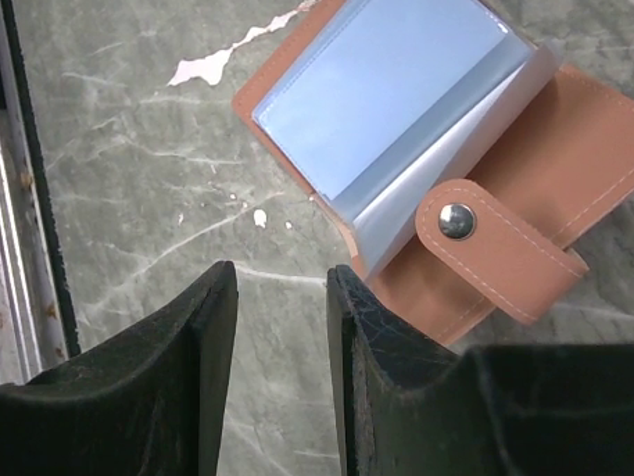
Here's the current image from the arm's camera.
Estimate depth: the spot at (176, 408). (Unit: millimetres) No need to be exact.
81 mm.
Estimate depth: the spot at (58, 254). (Unit: millimetres) No need to be exact.
318 mm.
Estimate depth: the spot at (532, 428). (Unit: millimetres) No need to be exact.
32 mm.
Estimate depth: the spot at (513, 40). (Unit: millimetres) No need to be exact.
198 mm.
Estimate depth: the spot at (240, 100). (Unit: millimetres) No need to be exact.
245 mm.
